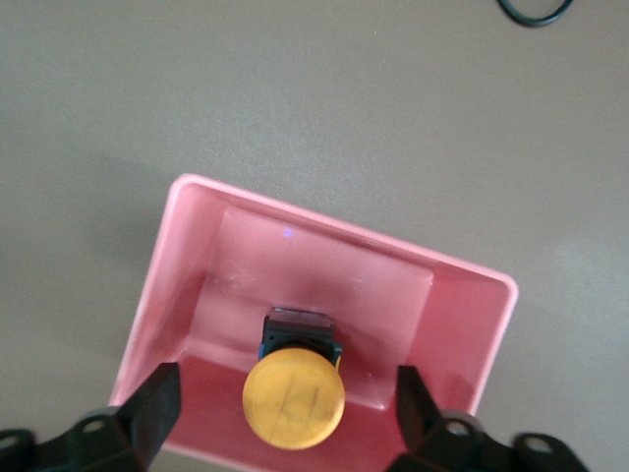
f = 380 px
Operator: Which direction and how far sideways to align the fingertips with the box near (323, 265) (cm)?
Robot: Right by 1.5 cm
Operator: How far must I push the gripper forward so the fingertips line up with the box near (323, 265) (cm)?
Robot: 6.6 cm
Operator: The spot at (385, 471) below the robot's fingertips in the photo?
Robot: Yes
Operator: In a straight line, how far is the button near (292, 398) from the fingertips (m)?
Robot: 0.019 m
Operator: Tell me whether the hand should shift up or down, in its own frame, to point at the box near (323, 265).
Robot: Up
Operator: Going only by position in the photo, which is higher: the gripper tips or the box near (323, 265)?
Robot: The box near (323, 265)
